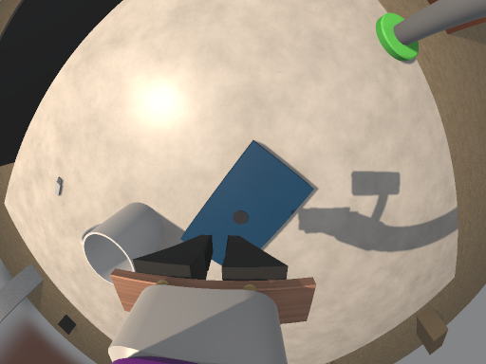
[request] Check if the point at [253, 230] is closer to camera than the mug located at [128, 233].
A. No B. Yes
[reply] A
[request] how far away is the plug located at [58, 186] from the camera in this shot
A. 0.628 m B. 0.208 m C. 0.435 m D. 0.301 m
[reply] D
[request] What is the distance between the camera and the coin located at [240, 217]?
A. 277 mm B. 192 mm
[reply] A
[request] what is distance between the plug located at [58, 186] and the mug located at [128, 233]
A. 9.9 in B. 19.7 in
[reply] A
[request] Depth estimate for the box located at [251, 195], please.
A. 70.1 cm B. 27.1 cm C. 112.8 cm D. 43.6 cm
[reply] B
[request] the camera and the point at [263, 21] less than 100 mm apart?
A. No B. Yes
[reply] A
